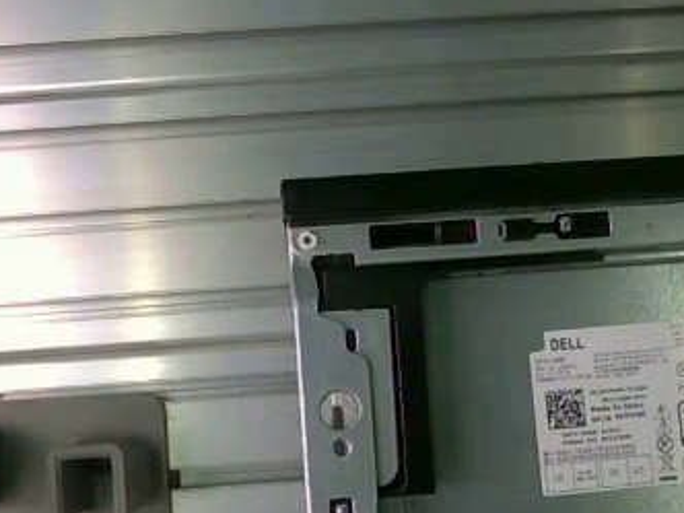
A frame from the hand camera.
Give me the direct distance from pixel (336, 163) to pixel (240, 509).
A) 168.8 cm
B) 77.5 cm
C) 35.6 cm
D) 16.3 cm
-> D) 16.3 cm
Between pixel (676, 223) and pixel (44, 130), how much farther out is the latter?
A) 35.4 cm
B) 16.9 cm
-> B) 16.9 cm
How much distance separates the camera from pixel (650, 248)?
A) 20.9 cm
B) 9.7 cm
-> A) 20.9 cm
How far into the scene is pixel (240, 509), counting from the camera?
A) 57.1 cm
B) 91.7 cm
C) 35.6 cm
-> C) 35.6 cm
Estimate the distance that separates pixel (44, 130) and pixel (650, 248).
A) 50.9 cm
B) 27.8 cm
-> B) 27.8 cm
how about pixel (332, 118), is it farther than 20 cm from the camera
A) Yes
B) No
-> A) Yes
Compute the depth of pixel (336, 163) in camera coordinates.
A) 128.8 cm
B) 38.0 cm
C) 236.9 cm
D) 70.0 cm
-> B) 38.0 cm
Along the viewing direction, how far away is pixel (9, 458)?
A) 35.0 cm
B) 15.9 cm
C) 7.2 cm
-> A) 35.0 cm
